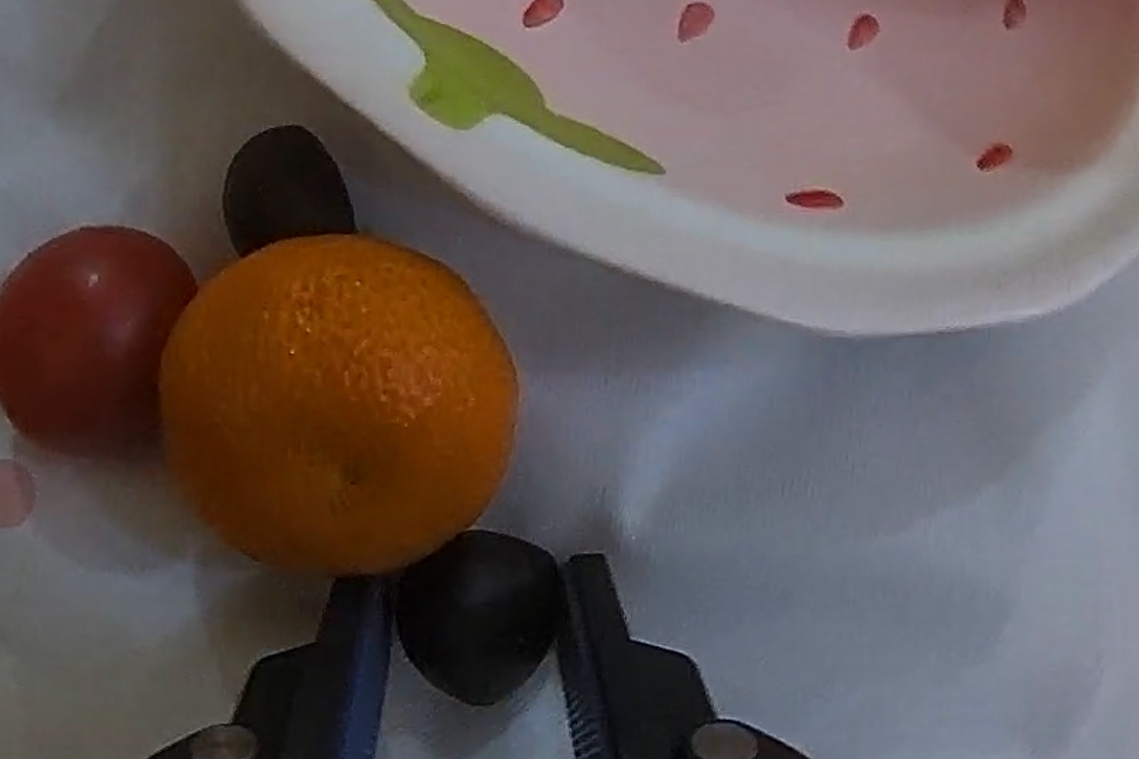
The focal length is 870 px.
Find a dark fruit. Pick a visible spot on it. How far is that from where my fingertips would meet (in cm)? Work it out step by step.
Where the fingertips would meet: pixel (481, 603), depth ~ 12.9 cm
Dark fruit: pixel (480, 606), depth ~ 10.9 cm
Ahead = object depth - fingertip depth = 10.9 - 12.9 = -2.0 cm
Right of the fingertips ~ 0.0 cm
Down from the fingertips ~ -0.5 cm
Total distance = sqrt(ahead**2 + right**2 + down**2) = sqrt((-2.0)**2 + 0.0**2 + (-0.5)**2) = 2.1 cm
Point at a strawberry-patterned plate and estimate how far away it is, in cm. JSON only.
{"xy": [731, 72], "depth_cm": 12.7}
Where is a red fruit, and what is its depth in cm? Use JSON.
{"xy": [82, 320], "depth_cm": 10.4}
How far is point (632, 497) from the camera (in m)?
0.119
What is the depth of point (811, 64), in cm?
12.8
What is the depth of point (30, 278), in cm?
10.6
